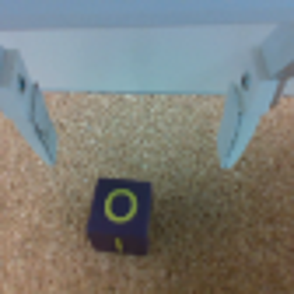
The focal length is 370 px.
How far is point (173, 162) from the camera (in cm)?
27.0
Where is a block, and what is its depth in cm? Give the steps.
Position in the image: (117, 222)
Opposite edges: (89, 217), (148, 217)
Apparent span = 148 - 89 = 59 px
True span ~ 3.4 cm
Depth = focal length * true span / apparent span = 370 * 3.4 / 59 = 21.3 cm
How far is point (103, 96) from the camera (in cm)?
30.7
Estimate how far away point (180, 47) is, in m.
0.282
